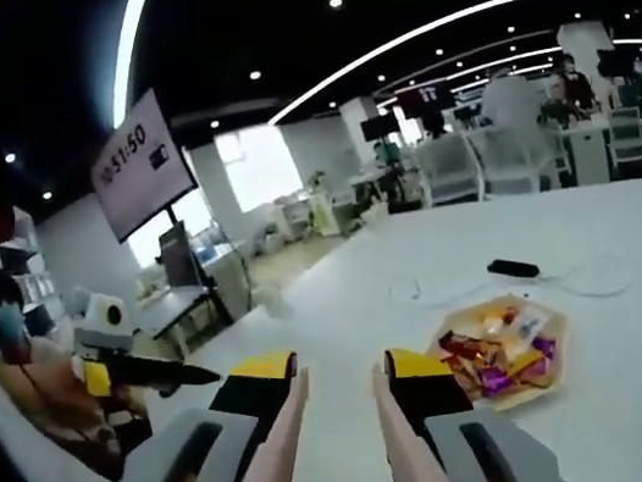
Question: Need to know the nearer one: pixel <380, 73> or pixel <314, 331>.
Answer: That would be pixel <314, 331>.

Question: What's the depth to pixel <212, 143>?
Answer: 4.58 metres from the camera.

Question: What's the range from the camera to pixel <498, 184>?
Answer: Approximately 1.44 metres.

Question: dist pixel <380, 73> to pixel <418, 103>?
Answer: It comes to 3.15 metres.

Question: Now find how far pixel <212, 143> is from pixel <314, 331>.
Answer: Looks like 5.05 metres.

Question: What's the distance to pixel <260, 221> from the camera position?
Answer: I'd say 5.04 metres.

